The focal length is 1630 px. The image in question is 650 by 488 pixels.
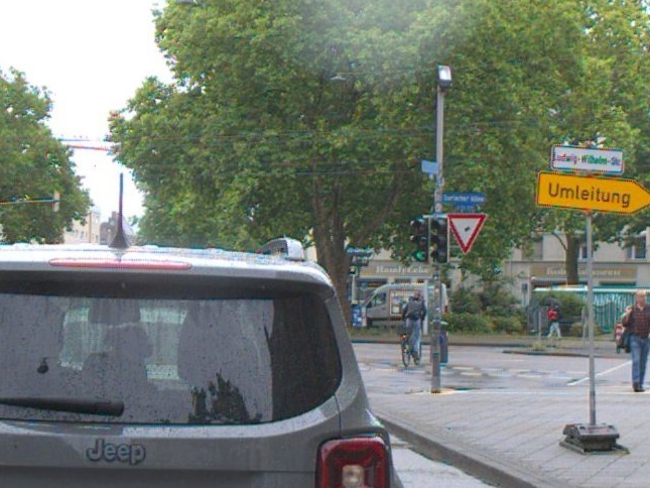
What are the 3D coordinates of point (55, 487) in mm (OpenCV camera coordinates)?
(-716, 618, 4282)

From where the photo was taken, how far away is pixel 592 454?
16.2m

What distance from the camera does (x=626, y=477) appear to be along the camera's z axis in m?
13.9

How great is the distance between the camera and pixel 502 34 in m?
72.3

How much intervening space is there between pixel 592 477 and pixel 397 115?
61131 mm

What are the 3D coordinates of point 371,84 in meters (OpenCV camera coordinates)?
(2.24, -7.45, 80.28)

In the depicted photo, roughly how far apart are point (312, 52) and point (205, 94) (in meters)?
6.94

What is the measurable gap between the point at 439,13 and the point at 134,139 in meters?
15.3

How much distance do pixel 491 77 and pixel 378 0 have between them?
6414 millimetres

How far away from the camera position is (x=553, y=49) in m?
74.8

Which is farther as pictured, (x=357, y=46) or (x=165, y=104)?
(x=165, y=104)

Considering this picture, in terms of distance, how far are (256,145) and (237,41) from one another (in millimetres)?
5110

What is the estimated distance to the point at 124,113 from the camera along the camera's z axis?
75733 mm

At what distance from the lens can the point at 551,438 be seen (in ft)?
59.1

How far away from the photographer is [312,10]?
72.6m

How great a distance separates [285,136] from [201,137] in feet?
13.2

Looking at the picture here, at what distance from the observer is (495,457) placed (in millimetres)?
16010

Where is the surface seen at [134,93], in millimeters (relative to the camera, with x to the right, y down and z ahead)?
(-9046, -6828, 77021)

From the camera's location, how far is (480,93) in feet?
239
